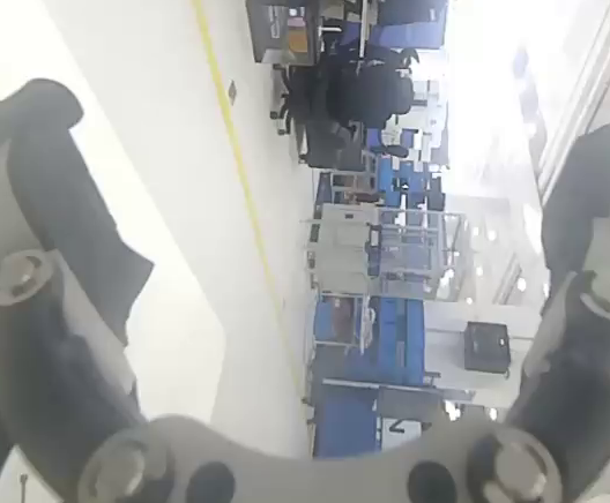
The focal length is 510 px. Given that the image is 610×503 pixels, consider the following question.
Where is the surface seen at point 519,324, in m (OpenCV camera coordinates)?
(2.968, 0.892, 7.378)

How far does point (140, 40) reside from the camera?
1.841 metres

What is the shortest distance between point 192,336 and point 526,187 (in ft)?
27.553

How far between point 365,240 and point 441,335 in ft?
6.784

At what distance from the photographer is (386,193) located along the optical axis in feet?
22.921

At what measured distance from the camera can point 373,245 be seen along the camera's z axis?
6275mm

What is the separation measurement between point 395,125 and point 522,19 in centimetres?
362.9

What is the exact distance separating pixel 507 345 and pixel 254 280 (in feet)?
15.315

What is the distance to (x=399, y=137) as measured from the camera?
559.1cm

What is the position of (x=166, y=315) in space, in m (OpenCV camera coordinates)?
(-0.177, 0.069, 0.723)

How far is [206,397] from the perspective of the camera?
931mm

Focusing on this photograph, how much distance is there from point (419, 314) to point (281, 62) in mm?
4378

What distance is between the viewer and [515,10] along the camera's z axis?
708.1 cm

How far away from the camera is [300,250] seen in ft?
18.438

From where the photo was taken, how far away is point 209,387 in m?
0.936

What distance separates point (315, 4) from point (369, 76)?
1151 millimetres

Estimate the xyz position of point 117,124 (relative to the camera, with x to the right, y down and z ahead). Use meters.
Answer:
(-0.653, -0.462, 1.778)

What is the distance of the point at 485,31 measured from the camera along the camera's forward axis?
7.258m
